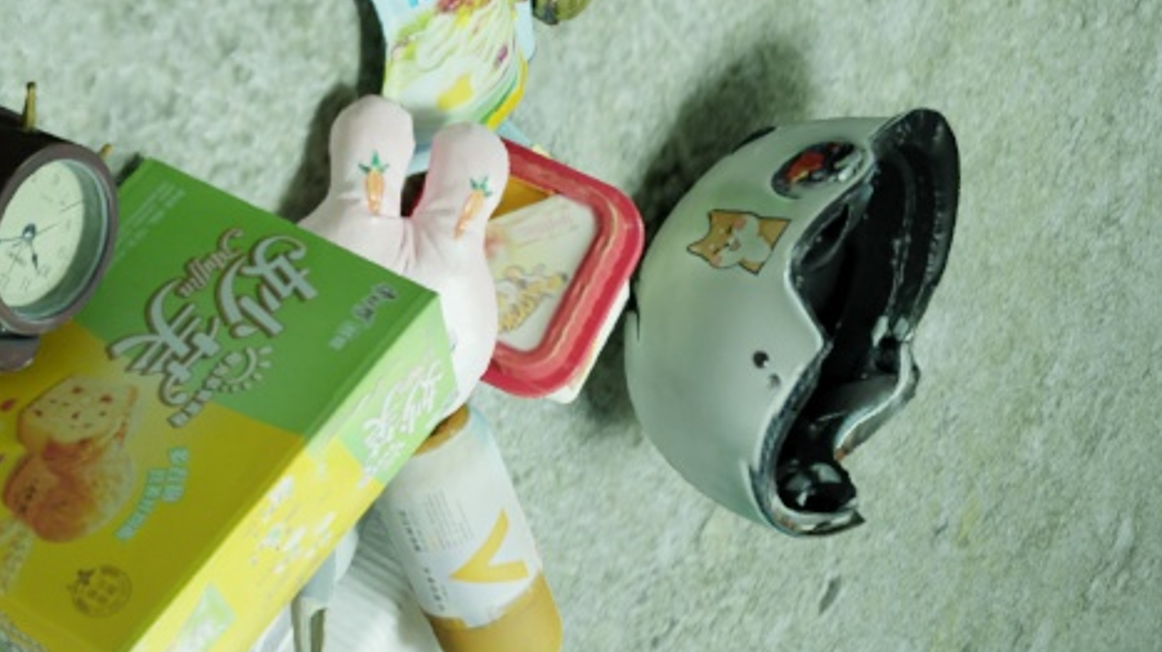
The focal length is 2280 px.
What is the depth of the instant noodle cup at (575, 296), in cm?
117.8
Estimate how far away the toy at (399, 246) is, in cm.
107.6
